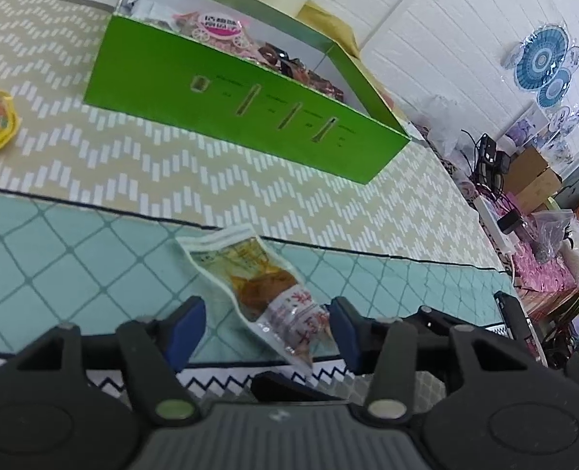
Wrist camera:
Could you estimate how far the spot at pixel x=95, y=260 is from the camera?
Maybe 15.5 cm.
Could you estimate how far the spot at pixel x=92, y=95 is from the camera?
Maybe 20.3 cm.
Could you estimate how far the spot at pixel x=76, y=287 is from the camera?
Maybe 14.1 cm.
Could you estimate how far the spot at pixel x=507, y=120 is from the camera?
Maybe 126.3 cm.
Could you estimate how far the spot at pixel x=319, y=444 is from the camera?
Maybe 5.3 cm.
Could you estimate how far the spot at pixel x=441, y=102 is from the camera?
Maybe 108.1 cm.
